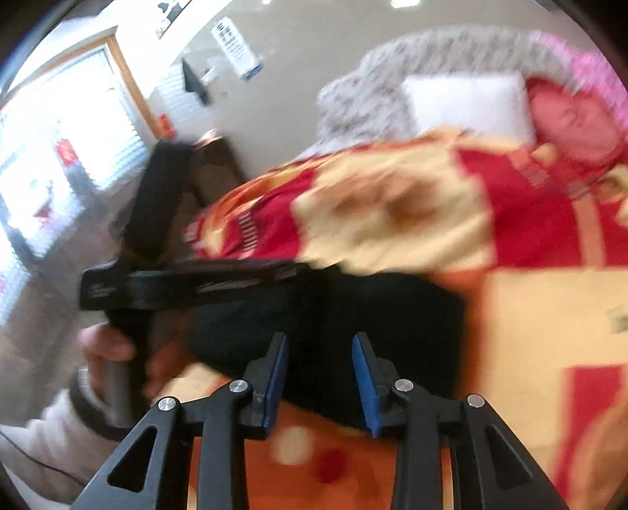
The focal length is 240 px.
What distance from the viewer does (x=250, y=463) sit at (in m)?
0.163

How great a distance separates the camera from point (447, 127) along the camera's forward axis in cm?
49.4

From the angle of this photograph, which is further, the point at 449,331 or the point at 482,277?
the point at 482,277

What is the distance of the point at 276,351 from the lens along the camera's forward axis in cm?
10.1

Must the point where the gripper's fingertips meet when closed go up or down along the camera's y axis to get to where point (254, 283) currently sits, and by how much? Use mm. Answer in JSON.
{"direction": "up", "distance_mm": 34}

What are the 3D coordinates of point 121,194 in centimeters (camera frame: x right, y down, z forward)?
(-174.1, -75.4, 155.6)

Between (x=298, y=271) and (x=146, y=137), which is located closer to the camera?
(x=298, y=271)

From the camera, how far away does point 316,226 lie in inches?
13.56

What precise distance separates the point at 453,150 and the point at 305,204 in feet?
0.904

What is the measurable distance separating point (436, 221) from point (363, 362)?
0.205 meters

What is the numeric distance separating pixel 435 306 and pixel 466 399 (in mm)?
116

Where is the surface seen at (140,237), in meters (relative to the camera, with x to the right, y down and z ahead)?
(-0.096, -0.022, 0.106)

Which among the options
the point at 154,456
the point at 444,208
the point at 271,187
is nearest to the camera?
the point at 154,456

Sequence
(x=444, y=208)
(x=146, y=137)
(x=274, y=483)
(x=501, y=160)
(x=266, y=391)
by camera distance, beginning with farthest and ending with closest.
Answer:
(x=146, y=137), (x=501, y=160), (x=444, y=208), (x=274, y=483), (x=266, y=391)

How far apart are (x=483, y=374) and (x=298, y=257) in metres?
0.280

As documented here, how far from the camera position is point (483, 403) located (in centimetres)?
6.0

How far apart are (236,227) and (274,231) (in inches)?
4.50

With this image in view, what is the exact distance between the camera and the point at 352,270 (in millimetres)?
290

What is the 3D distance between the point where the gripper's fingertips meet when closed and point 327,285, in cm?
10.5

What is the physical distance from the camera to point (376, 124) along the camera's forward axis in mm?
714

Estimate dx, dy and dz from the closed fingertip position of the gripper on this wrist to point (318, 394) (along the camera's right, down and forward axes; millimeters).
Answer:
(1, 55, 47)

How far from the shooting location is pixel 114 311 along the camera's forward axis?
0.101m

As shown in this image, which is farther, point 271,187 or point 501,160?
point 271,187

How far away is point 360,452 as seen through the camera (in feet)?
0.471

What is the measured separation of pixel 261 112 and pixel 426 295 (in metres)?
1.569

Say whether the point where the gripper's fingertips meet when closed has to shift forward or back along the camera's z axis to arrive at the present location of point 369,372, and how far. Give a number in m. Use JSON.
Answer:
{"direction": "back", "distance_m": 0.043}

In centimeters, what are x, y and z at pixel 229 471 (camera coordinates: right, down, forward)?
(-2.1, 4.7, 4.3)
